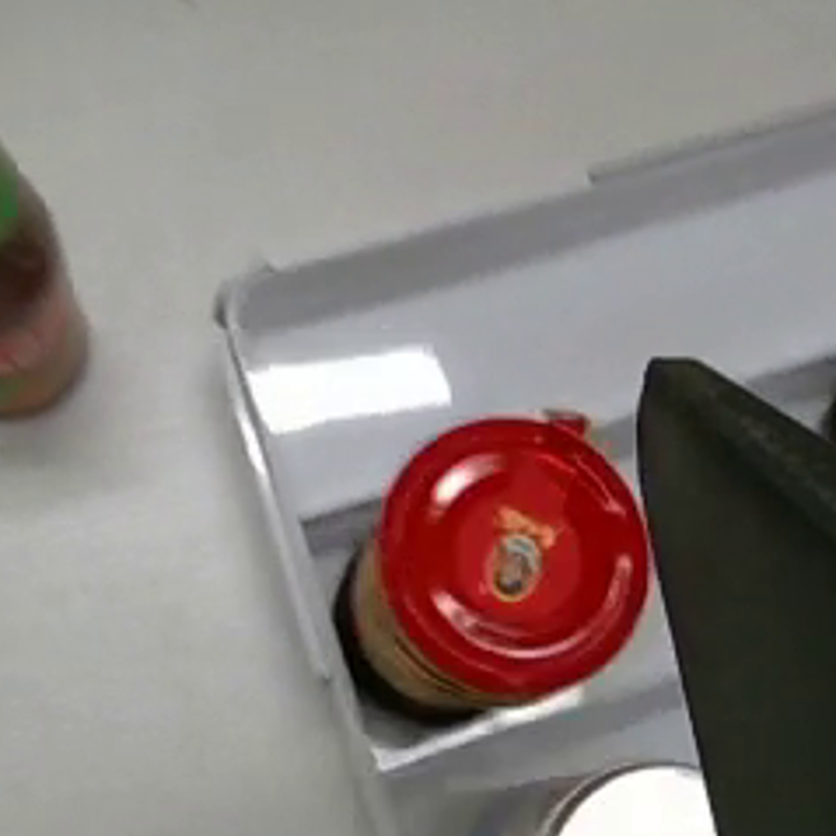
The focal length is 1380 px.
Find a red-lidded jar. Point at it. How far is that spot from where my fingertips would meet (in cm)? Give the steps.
Where the fingertips would meet: at (249, 385), depth ≈ 14.9 cm
Red-lidded jar: at (501, 582), depth ≈ 32.0 cm
Forward = object depth - fingertip depth = 32.0 - 14.9 = 17.1 cm
Right of the fingertips ≈ 5.3 cm
Down from the fingertips ≈ 6.5 cm
Distance = sqrt(forward^2 + right^2 + down^2) = sqrt(17.1^2 + 5.3^2 + 6.5^2) = 19.0 cm
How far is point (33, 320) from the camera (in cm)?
41.1
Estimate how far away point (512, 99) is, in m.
0.539
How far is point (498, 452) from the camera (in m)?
0.332
